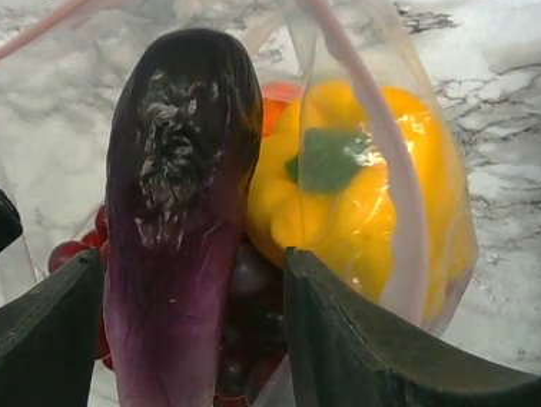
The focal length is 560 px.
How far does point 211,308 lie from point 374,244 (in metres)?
0.048

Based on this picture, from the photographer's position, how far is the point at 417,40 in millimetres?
402

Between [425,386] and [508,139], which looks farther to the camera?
[508,139]

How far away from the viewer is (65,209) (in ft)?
1.394

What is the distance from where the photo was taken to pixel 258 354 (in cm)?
19.2

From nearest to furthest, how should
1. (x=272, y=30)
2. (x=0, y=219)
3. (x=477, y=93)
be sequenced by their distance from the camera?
(x=0, y=219), (x=477, y=93), (x=272, y=30)

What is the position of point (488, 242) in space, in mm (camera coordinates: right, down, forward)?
(134, 24, 360)

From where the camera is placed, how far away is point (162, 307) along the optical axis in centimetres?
14.9

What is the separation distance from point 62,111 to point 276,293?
33.2 cm

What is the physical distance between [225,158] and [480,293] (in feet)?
0.843

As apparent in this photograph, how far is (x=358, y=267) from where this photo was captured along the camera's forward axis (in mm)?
155

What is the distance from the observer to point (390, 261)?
154 millimetres

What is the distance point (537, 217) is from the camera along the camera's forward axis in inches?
14.09

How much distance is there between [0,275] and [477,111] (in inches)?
14.43

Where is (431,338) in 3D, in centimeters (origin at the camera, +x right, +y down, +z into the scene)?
(2.5, 2.1, 9.1)

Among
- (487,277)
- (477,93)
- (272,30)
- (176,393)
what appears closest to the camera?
(176,393)

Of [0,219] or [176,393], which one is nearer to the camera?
[0,219]

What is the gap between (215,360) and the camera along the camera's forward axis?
0.161 meters

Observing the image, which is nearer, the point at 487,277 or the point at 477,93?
the point at 487,277

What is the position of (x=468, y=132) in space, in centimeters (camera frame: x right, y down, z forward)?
(12.9, -4.7, 37.9)

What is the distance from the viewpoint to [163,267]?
5.79 inches

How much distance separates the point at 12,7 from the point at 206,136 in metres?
0.439
